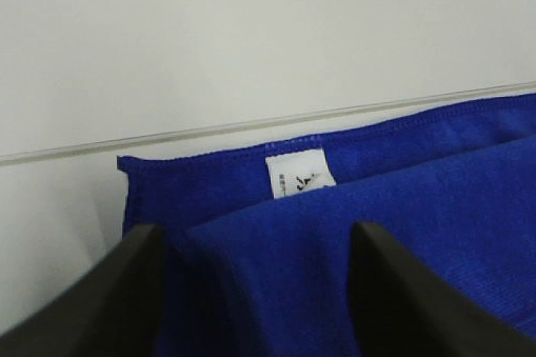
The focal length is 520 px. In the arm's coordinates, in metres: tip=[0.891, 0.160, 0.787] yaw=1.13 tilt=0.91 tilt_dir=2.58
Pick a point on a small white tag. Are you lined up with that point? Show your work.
Small white tag: at (296, 176)
Where the gripper would land if lowered straight down: (221, 313)
Gap right in the picture ≈ 0.028 m
Gap up in the picture ≈ 0.052 m
Picture right, in the arm's axes = (cos(yaw), sin(yaw)) = (cos(1.13), sin(1.13)) = (0.427, 0.904)
Picture up, in the arm's axes = (-sin(yaw), cos(yaw)) = (-0.904, 0.427)
Move = gap right × picture right + gap up × picture up = 0.028 × (0.427, 0.904) + 0.052 × (-0.904, 0.427) = (-0.035, 0.048) m
Goal = tip + move = (0.891, 0.160) + (-0.035, 0.048) = (0.856, 0.208) m
Distance to move = √((-0.035)² + 0.048²) = 0.059 m
Lined up (within 0.02 m)? 0.059 ≥ 0.02, so no
